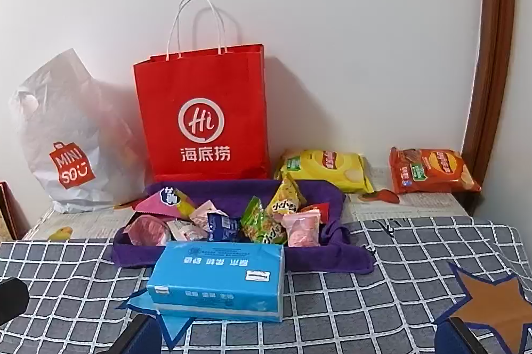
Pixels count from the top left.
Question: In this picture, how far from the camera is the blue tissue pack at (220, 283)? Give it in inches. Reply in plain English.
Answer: The depth of the blue tissue pack at (220, 283) is 13.8 in.

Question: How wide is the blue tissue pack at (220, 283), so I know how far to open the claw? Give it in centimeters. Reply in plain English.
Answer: Edge to edge, the blue tissue pack at (220, 283) spans 9.6 cm.

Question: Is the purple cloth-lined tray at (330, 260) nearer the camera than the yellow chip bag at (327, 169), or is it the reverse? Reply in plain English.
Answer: Of the yellow chip bag at (327, 169) and the purple cloth-lined tray at (330, 260), the one nearer the lens is the purple cloth-lined tray.

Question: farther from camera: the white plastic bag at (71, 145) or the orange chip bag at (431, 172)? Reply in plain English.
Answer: From the camera's viewpoint, the farther of the white plastic bag at (71, 145) and the orange chip bag at (431, 172) is the orange chip bag.

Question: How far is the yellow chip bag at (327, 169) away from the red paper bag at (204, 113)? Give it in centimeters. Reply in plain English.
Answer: Measured in 3D, the distance from the yellow chip bag at (327, 169) to the red paper bag at (204, 113) is 25.4 cm.

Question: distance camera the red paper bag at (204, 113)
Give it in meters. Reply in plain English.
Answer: From the viewpoint of this photo, the red paper bag at (204, 113) is 0.530 m away.

